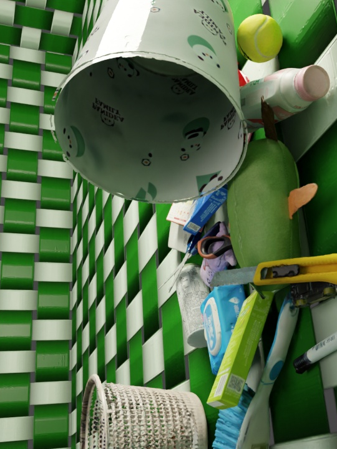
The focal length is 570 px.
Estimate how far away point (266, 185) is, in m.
0.693
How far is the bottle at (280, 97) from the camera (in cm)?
75.7
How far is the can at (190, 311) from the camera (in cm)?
100.1
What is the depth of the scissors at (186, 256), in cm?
101.0
